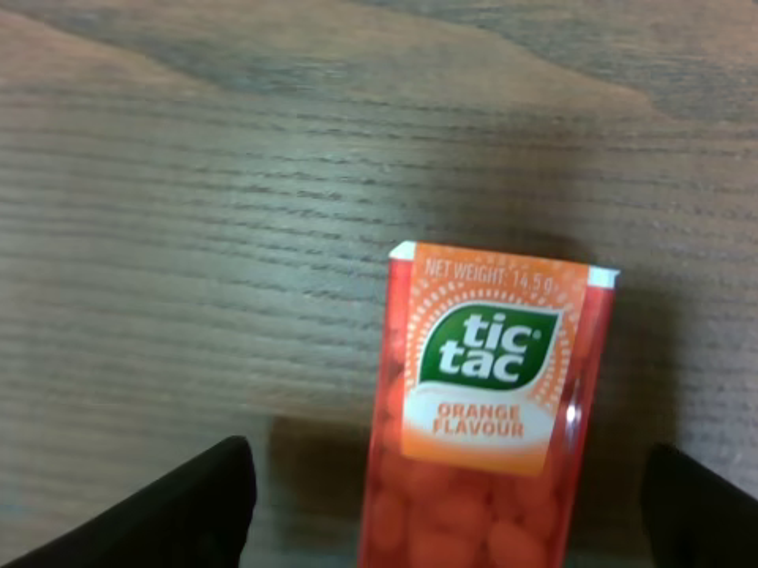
Prompt: The distance from the gripper fingertips to the orange candy box at (488, 395) is what (centimeters)? Answer in JSON.
Response: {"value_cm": 2.4}

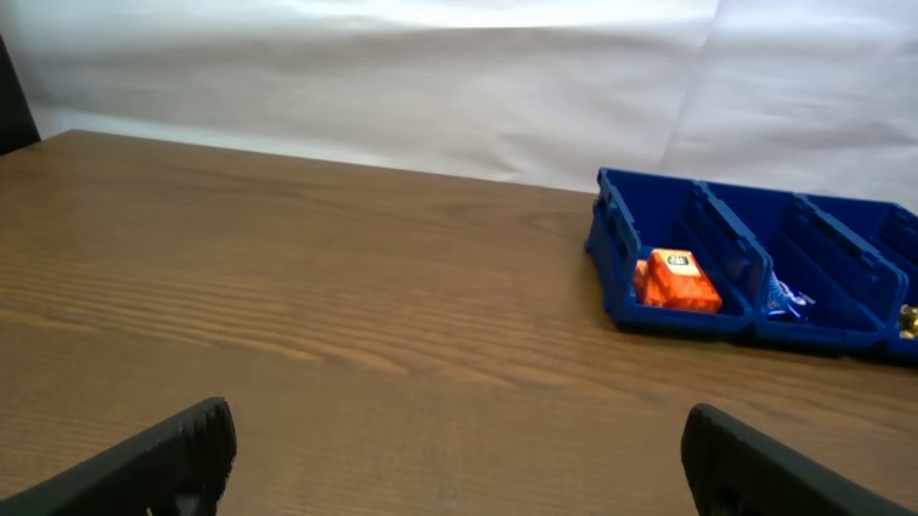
Prompt: The distance from the gripper fingertips to the orange candy is what (centimeters)? Answer in JSON.
Response: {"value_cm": 32.6}

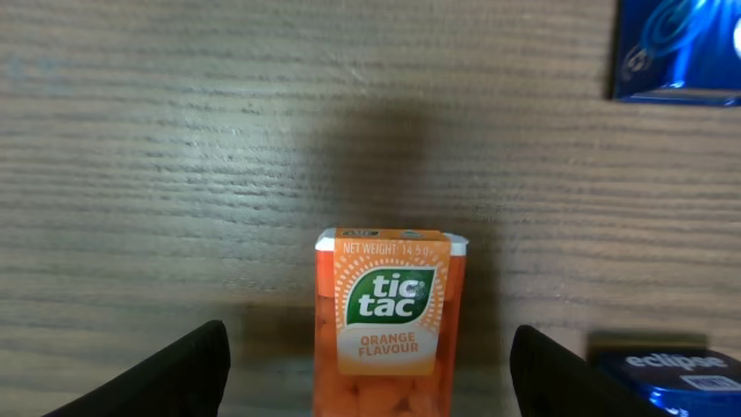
Prompt: The distance from the gripper fingertips to the orange candy box at (393, 337) is what (centimeters)? Answer in JSON.
Response: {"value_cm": 1.4}

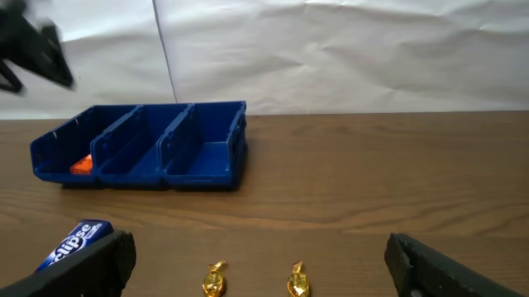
Prompt: The distance from the gripper fingertips to the gold candies at (216, 279) is what (centimeters)? Answer in JSON.
Response: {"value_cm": 19.6}

